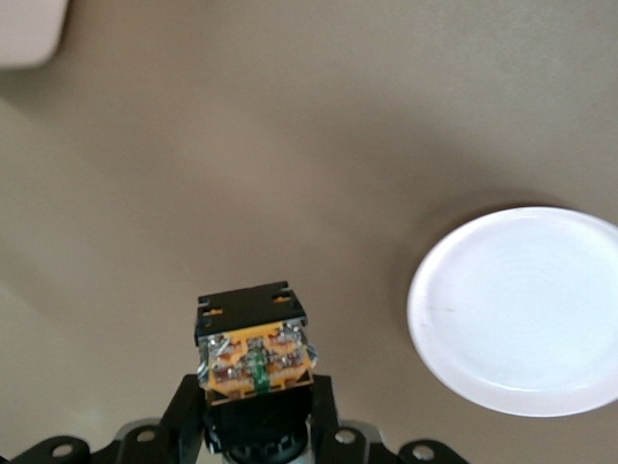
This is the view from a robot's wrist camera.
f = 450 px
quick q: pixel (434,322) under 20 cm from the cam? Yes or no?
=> No
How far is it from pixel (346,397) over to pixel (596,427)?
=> Around 22.0 cm, point to point.
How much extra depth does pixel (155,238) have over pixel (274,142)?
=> Just about 7.5 cm.
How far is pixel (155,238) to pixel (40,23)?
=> They're about 23.1 cm apart.
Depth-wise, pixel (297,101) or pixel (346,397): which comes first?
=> Looks like pixel (297,101).
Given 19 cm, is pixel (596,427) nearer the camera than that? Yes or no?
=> No
